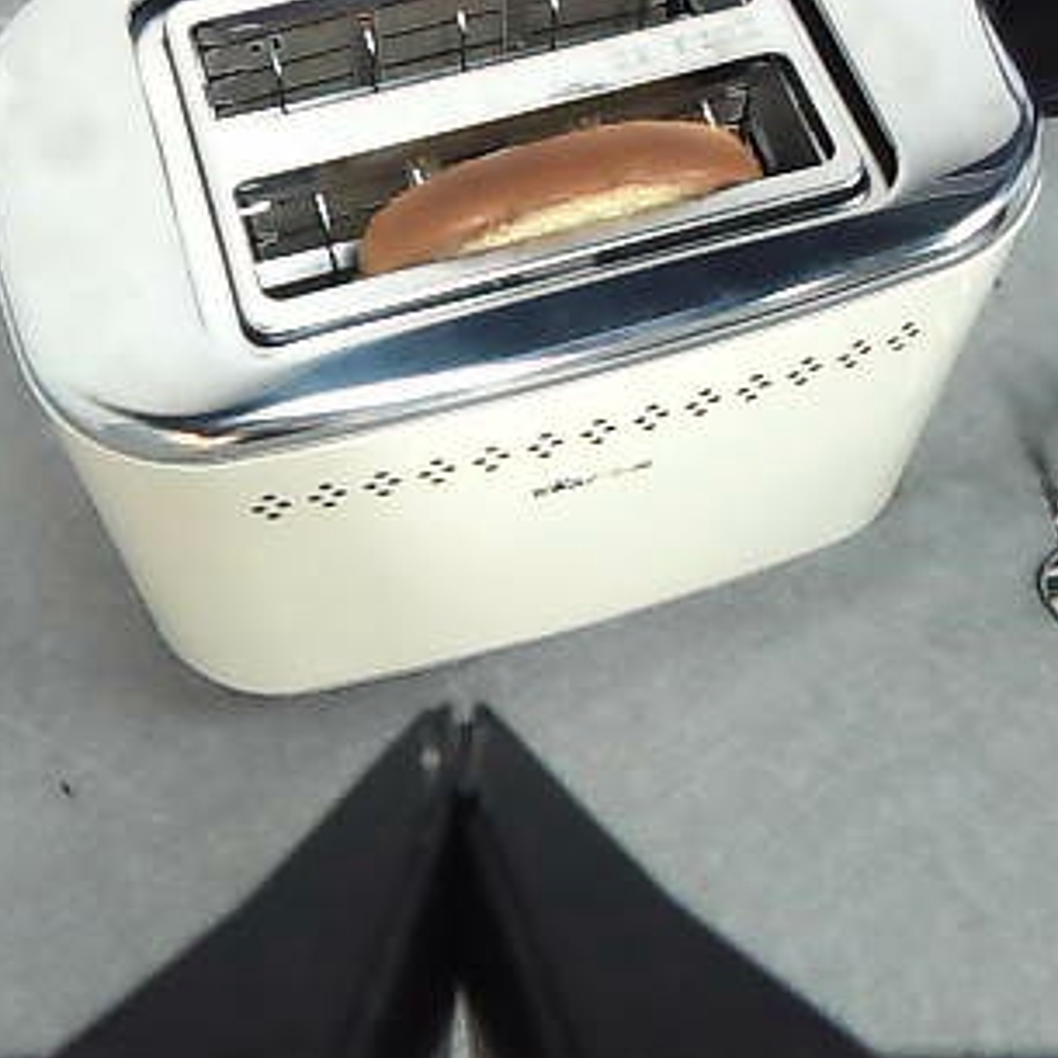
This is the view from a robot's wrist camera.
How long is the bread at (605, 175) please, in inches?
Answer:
About 3.6 inches.
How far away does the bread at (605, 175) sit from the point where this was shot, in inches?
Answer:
About 14.0 inches.
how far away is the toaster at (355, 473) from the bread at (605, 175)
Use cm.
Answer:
About 8.9 centimeters.
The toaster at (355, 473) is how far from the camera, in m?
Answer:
About 0.362 meters.
